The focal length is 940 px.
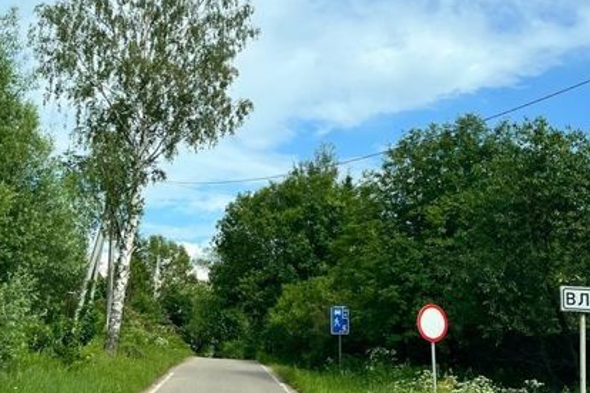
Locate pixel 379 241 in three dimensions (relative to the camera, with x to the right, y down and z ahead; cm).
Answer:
(314, 164, 3497)

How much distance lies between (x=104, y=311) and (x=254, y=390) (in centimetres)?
1732

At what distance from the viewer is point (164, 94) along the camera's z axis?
35806 millimetres

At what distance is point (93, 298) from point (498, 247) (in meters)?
23.1

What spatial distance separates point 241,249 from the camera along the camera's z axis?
72.5 m

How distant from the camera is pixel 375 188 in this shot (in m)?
36.6

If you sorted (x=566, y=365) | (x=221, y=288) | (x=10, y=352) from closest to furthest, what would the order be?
(x=10, y=352) → (x=566, y=365) → (x=221, y=288)

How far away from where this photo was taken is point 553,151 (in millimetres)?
26738

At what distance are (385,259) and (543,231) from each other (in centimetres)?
809

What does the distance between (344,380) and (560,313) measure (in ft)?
23.9

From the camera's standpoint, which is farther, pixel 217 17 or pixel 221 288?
pixel 221 288

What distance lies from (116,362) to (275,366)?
2051 cm

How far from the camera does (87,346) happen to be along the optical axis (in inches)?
1335

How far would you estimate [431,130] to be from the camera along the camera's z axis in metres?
35.6

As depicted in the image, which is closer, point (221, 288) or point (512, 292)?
point (512, 292)

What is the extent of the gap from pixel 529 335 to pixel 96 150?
680 inches

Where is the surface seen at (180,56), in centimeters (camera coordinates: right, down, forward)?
(-446, -546, 3620)

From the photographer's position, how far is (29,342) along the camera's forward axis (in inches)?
1048

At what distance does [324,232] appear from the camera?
65578 millimetres

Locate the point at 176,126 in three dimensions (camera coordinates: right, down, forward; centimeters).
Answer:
(-461, -275, 3632)

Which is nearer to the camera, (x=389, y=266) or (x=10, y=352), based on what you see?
(x=10, y=352)

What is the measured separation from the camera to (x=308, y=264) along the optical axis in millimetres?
65987

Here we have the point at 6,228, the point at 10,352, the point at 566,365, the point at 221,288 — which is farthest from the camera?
the point at 221,288
